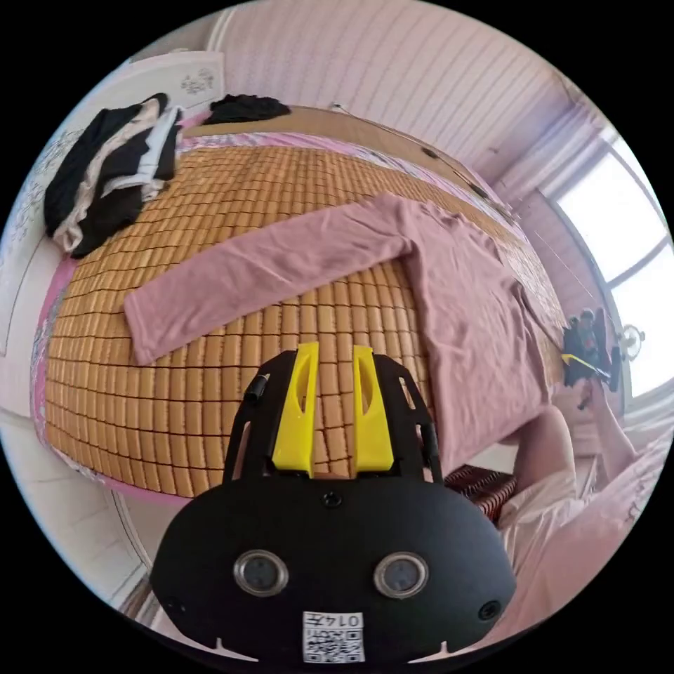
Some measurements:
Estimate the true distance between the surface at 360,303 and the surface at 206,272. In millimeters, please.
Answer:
258
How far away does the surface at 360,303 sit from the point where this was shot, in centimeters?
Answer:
32.0
